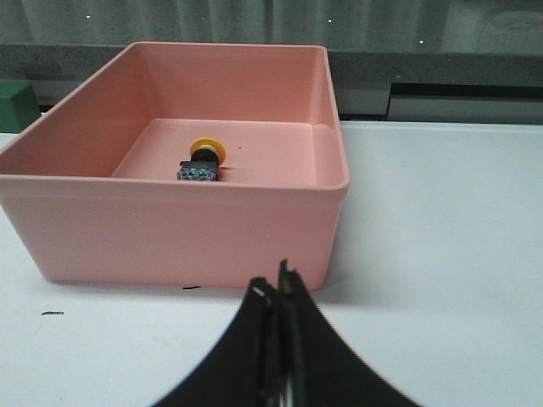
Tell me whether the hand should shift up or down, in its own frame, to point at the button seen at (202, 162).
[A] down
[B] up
A
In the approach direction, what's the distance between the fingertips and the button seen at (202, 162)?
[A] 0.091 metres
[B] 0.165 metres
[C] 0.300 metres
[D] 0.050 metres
C
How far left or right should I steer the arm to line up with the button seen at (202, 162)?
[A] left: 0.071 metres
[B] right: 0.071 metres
A
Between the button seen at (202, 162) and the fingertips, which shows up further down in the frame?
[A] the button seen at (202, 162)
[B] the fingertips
B
